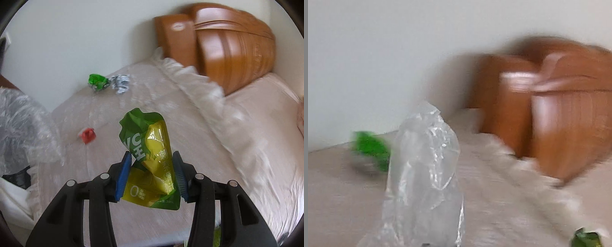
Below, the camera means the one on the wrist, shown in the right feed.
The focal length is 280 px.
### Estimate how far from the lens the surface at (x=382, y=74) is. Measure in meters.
Looks like 0.528 m.

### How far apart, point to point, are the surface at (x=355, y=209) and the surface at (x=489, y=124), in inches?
Looks like 14.9 in.

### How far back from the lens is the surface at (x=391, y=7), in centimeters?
I'd estimate 46.8 cm.

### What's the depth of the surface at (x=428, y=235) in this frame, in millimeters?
Somewhere near 121 mm.

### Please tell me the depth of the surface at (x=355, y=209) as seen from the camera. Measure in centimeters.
About 38.9 cm.

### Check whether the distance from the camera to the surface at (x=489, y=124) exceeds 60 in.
no

